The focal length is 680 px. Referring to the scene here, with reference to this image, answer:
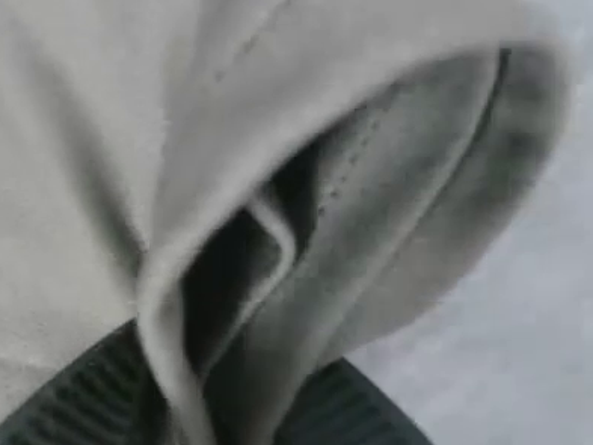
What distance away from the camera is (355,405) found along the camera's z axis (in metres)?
0.103

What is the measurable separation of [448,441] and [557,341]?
0.038 m

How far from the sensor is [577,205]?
175mm

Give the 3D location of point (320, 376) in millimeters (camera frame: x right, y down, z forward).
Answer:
(4, 25, 111)

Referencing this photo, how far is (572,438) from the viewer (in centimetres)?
19.5

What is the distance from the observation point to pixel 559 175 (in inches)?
6.74

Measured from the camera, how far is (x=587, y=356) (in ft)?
0.620

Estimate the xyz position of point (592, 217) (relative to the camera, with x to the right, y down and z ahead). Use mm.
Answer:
(73, -1, 177)

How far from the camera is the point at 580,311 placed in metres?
0.184

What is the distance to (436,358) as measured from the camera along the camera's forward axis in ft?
0.581

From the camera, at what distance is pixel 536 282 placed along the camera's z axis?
0.179 meters

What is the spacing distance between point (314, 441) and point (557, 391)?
11.5 cm

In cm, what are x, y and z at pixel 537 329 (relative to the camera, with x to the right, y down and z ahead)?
(6.1, 2.7, 18.3)

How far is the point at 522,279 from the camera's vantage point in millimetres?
177
